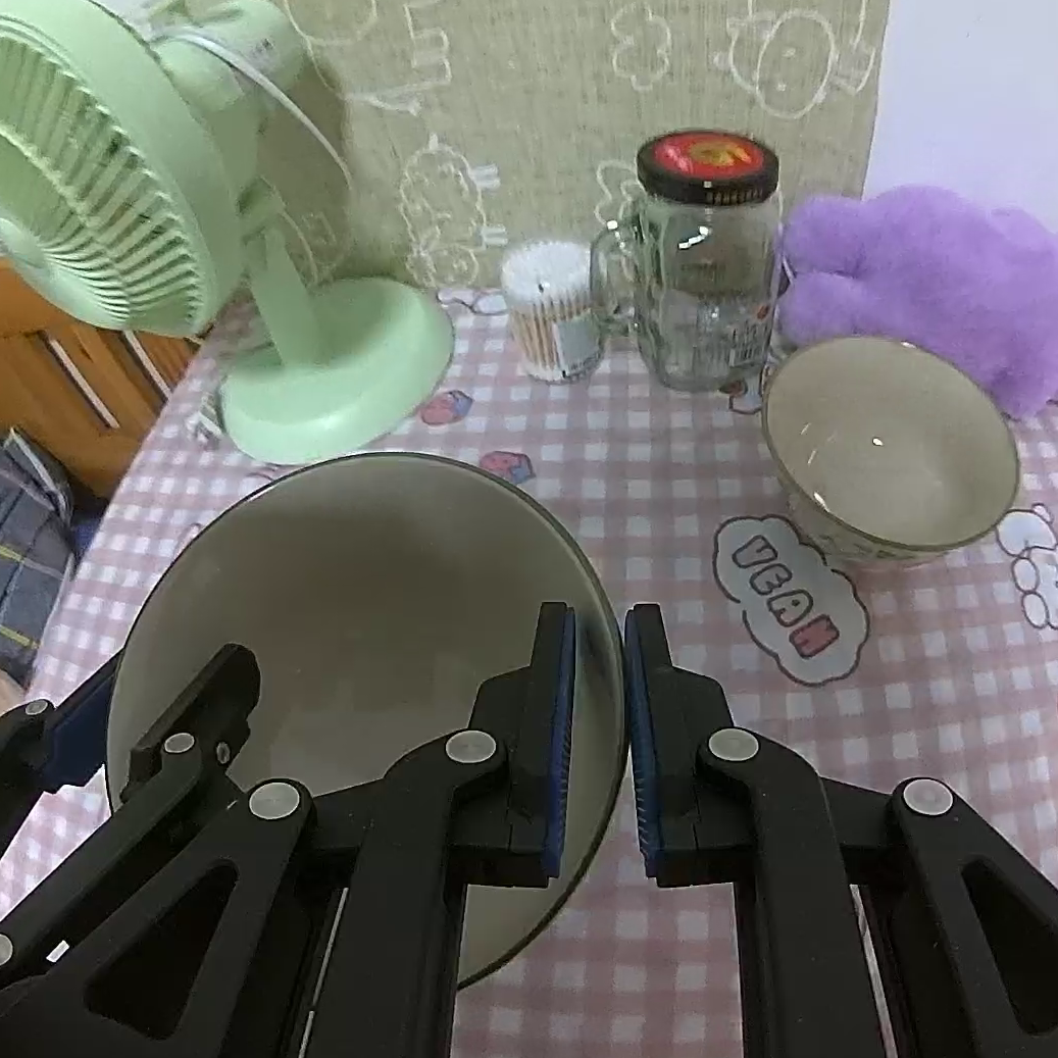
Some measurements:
> Getting the green desk fan to the cotton swab tub at (548, 311) means moving it which way on screen, right or left?
1: right 2: left
1
> What is the depth of the purple plush toy relative to the green desk fan, as seen from the camera: closer or farther?
1: farther 2: closer
1
> Measured from the camera's view, what's the offset of the black lid at (706, 167) from the green desk fan at (190, 223) in left/right, up/down and forward/back?
1: 20.9 centimeters to the left, 4.8 centimeters up, 7.9 centimeters forward 2: 20.9 centimeters to the left, 4.8 centimeters down, 7.9 centimeters forward 3: 20.9 centimeters to the right, 4.8 centimeters down, 7.9 centimeters forward 4: 20.9 centimeters to the right, 4.8 centimeters up, 7.9 centimeters forward
4
> Relative to the camera, is the cotton swab tub at (548, 311) closer or farther than the green desk fan?
1: farther 2: closer
1
> Horizontally, relative to the black lid, is the purple plush toy left or right in the picture?
1: right 2: left
1
> Do you think the cotton swab tub at (548, 311) is too wide for the gripper fingers if they open to 3 centimeters?
1: Yes 2: No
1
